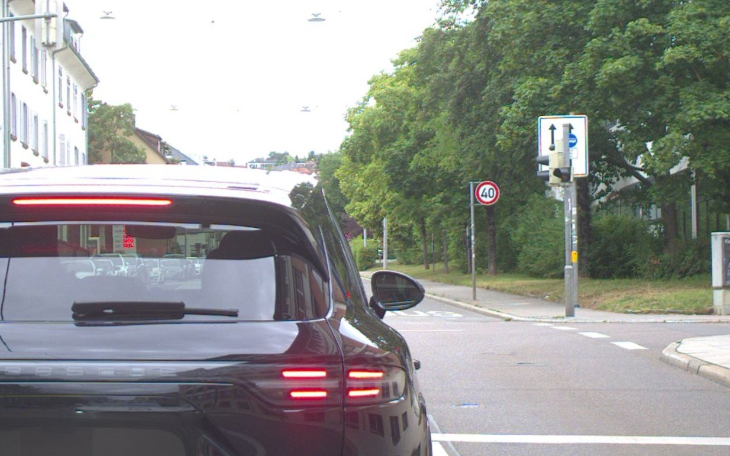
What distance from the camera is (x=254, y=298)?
5.36m

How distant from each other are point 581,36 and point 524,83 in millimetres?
7494

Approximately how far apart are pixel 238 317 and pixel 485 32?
1994 inches

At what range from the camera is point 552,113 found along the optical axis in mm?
43980

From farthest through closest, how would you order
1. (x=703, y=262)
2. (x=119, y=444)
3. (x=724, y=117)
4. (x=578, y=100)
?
(x=703, y=262) > (x=578, y=100) > (x=724, y=117) > (x=119, y=444)

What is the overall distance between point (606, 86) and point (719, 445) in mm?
28915

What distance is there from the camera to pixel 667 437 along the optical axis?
14394 millimetres

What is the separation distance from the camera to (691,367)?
2112 cm

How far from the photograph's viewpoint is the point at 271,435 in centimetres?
527

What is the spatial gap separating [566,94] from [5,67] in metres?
33.6

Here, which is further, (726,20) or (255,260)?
(726,20)

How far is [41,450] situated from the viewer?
210 inches

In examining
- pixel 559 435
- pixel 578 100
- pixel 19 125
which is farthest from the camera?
pixel 19 125

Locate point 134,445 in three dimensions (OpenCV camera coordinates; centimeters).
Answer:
(-61, 57, 535)

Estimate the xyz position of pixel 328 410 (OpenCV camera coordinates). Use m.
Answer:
(-0.10, 0.48, 5.40)

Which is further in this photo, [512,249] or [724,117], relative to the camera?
[512,249]

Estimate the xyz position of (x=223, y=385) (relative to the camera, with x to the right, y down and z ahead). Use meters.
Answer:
(-0.37, 0.41, 5.32)

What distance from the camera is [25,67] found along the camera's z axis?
7758cm

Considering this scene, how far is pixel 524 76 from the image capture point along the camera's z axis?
170ft

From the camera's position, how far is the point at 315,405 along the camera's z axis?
5417 mm

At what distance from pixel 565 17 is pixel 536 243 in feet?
94.8

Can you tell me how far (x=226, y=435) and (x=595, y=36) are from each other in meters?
41.5

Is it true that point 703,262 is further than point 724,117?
Yes
